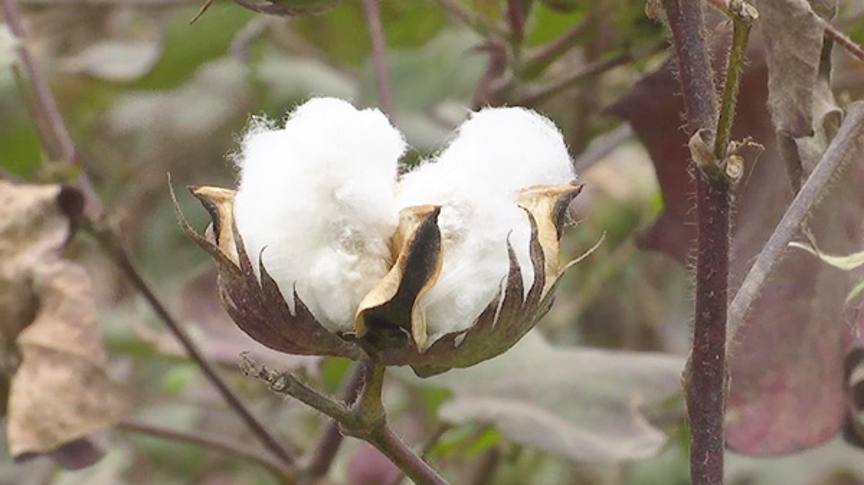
Q: What's the depth to the withered leaf at 565,397?
A. 0.509 m
B. 0.938 m
C. 0.276 m
A: A
Q: What's the camera's distance to the cotton plant stem at 187,344?
A. 1.812 m
B. 3.408 m
C. 0.512 m
D. 0.963 m
A: C
Q: Of the fuzzy white tuft at 321,205 and the purple-brown stem at 333,429, which lies nearer to the camera?
A. the fuzzy white tuft
B. the purple-brown stem
A: A
Q: Is distance camera to the dried brown leaf at 61,367 smaller than 1 m?
A. Yes
B. No
A: A
